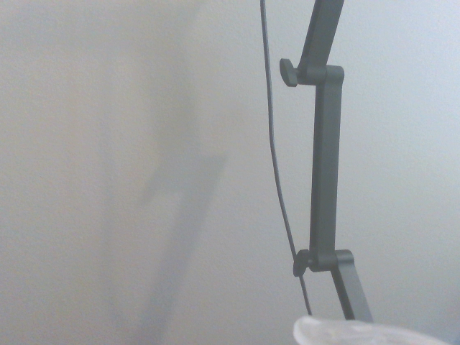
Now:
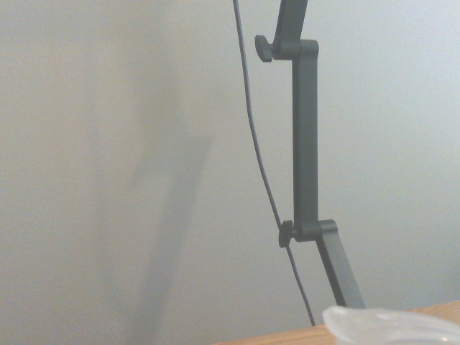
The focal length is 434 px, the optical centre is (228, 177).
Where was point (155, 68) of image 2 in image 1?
[174, 85]
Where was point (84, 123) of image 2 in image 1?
[98, 137]
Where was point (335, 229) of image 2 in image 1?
[351, 260]
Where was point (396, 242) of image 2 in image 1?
[404, 269]
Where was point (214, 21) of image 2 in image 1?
[237, 40]
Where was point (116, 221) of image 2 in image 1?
[123, 238]
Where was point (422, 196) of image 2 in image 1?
[433, 224]
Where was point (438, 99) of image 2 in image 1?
[455, 128]
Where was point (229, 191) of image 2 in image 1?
[241, 212]
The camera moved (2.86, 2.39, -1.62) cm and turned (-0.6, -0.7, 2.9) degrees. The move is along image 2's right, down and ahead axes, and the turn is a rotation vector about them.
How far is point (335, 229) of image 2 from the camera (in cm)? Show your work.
Match in image 1: (351, 260)
Lens distortion: small
With the camera's turn undone = (351, 260) rotated by (0.6, 0.7, -2.9) degrees = (360, 249)
Disparity in x = 360 − 335 = 25 px
Pixels from centre = 360 − 228 = 132 px
Depth = (focal length × move right − pixels from centre × move ahead) ÷ disparity = (434 × 2.86 − 132 × (-1.62)) ÷ 25 = (1241.24 − (-213.84)) ÷ 25 = 1455.08 ÷ 25 = 58.2 cm
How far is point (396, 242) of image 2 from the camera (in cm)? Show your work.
Match in image 1: (404, 269)
Lens distortion: small
With the camera's turn undone = (404, 269) rotated by (0.6, 0.7, -2.9) degrees = (414, 256)
Disparity in x = 414 − 396 = 18 px
Pixels from centre = 414 − 228 = 186 px
Depth = (focal length × move right − pixels from centre × move ahead) ÷ disparity = (434 × 2.86 − 186 × (-1.62)) ÷ 18 = (1241.24 − (-301.32)) ÷ 18 = 1542.56 ÷ 18 = 85.7 cm
